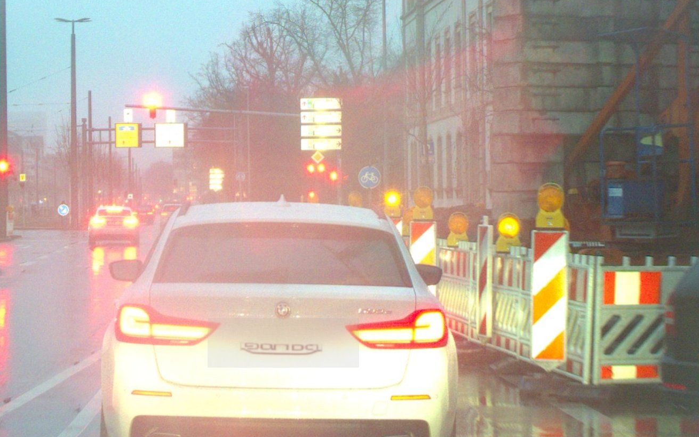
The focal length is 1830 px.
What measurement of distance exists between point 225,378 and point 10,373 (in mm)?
972

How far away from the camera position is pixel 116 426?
816 centimetres

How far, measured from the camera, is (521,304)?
14520 mm

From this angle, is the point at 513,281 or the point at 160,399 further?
the point at 513,281

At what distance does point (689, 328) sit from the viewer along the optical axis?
1152 cm

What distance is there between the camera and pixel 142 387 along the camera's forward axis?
27.0 feet

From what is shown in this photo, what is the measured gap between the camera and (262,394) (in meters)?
8.27

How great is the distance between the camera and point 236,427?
27.0 feet

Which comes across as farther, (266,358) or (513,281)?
(513,281)

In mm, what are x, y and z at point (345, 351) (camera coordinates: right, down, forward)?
(-18, 600, 8311)

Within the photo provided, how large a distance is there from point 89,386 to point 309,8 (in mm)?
68812

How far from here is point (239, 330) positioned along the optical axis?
27.1 feet

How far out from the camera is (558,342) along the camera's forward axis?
1452cm

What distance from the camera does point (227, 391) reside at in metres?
8.23

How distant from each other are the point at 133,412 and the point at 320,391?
85cm

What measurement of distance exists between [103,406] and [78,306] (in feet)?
1.51

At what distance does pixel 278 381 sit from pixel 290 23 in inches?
2710

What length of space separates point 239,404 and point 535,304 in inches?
259

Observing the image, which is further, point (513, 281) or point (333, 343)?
point (513, 281)

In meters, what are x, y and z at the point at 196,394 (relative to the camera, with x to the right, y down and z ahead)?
(-0.69, 0.79, 8.24)

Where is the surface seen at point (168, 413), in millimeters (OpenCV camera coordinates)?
(-815, 872, 8222)
